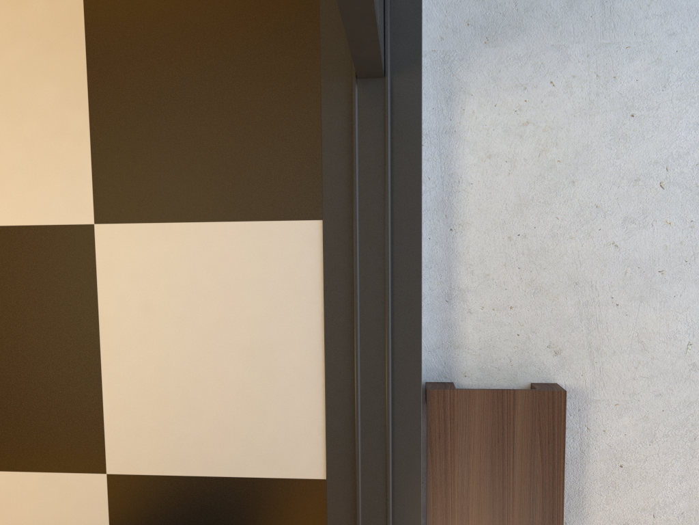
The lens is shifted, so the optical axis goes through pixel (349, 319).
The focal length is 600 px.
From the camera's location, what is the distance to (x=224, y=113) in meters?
1.50

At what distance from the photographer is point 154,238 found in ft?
5.06

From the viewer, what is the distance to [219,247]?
1.53 meters

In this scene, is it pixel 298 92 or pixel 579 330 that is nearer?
pixel 298 92

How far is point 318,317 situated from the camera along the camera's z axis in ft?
4.99

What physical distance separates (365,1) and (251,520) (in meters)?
1.24

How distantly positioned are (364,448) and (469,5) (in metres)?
1.16

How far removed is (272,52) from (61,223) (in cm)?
70

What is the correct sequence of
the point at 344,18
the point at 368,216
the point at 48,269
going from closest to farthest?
the point at 344,18 < the point at 368,216 < the point at 48,269

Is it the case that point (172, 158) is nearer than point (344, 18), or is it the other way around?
point (344, 18)

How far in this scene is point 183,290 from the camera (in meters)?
1.55

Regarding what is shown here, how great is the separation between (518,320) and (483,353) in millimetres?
128

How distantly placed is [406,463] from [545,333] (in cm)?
50

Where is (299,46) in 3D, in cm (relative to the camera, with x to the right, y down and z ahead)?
(-12, -66, 146)

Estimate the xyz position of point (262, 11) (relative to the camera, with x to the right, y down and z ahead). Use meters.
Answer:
(-0.21, -0.75, 1.46)

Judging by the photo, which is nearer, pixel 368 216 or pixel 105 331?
pixel 368 216

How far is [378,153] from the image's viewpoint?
57.3 inches

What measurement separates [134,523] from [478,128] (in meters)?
1.39

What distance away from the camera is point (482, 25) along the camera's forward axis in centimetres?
154

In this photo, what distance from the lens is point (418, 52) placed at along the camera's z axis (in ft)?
4.70

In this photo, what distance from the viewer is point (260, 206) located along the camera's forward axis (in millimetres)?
1510

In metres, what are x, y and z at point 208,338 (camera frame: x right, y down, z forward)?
(-0.36, 0.05, 1.55)

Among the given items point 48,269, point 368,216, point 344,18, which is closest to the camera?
point 344,18
